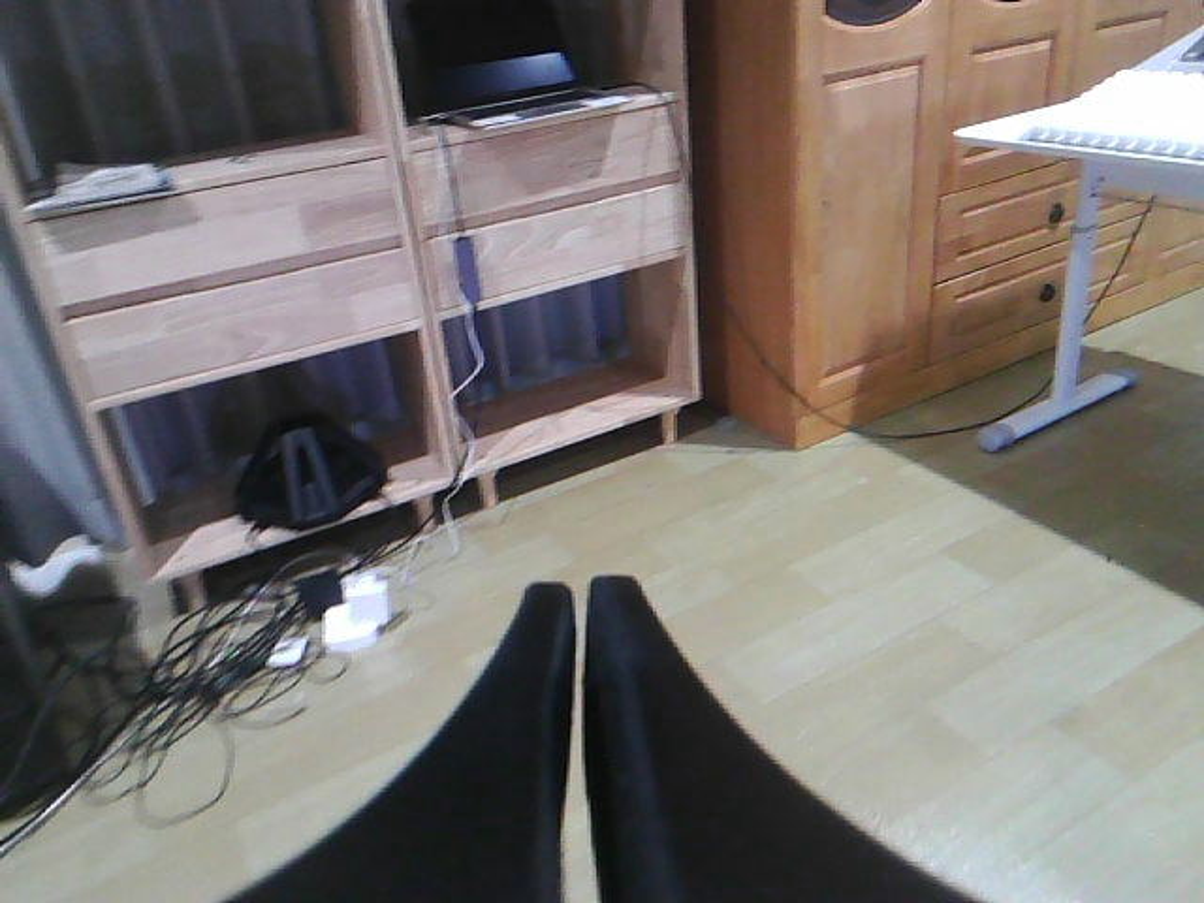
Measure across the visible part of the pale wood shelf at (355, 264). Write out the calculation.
Real span ≈ 116.4 cm
Edge pixels: (64, 361), (687, 154)
Span in the image = √((687 − 64)² + (361 − 154)²) = 656 px
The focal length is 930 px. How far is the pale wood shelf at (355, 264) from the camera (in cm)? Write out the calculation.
Distance from the camera = focal length × real span / span in the image = 930 × 116.4 / 656 = 165.0 cm
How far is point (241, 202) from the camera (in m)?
1.507
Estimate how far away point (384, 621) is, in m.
1.646
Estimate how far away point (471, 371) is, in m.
1.930
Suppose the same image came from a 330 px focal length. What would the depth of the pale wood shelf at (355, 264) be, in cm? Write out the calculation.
Distance from the camera = focal length × real span / span in the image = 330 × 116.4 / 656 = 58.6 cm
